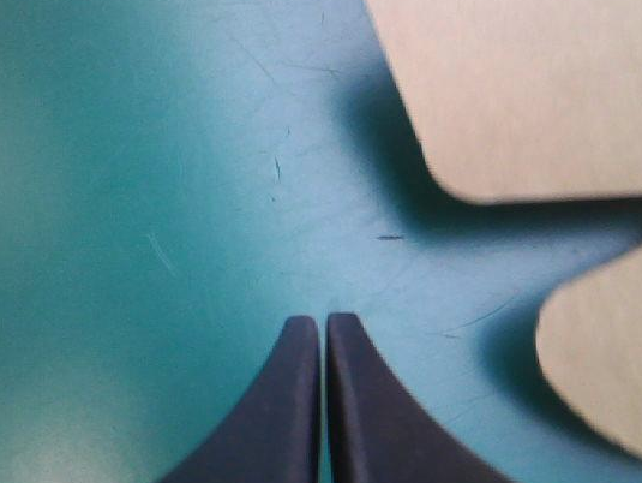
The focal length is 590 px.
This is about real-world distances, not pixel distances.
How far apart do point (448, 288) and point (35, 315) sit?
0.486ft

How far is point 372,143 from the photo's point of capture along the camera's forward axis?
0.228 meters

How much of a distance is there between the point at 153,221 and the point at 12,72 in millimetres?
86

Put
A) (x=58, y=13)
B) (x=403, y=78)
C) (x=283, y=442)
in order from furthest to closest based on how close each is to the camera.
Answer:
(x=58, y=13), (x=403, y=78), (x=283, y=442)

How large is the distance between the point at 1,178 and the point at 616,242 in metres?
0.230

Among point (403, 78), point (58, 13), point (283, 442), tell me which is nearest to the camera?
point (283, 442)

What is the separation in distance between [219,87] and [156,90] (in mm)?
25

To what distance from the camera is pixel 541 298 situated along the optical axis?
8.46 inches

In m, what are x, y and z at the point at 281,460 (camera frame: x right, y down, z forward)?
(-0.005, 0.025, 0.071)

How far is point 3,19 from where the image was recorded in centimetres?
24.0

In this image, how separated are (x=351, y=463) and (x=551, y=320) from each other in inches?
5.78

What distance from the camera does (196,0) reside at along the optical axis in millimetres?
241

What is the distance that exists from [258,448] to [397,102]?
18.0 centimetres

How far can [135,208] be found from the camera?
223mm

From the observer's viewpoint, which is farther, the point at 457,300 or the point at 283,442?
the point at 457,300

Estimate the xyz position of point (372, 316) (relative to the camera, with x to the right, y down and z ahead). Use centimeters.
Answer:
(1.8, 2.7, 21.4)

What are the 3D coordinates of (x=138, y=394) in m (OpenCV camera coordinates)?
(-0.063, 0.053, 0.210)

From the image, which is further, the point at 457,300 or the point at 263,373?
the point at 457,300

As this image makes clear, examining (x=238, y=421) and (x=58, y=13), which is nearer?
(x=238, y=421)

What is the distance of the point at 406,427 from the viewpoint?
0.079 meters

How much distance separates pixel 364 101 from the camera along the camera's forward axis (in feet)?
0.758

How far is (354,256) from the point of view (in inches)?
8.61

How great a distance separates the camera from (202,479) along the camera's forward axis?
0.221 ft
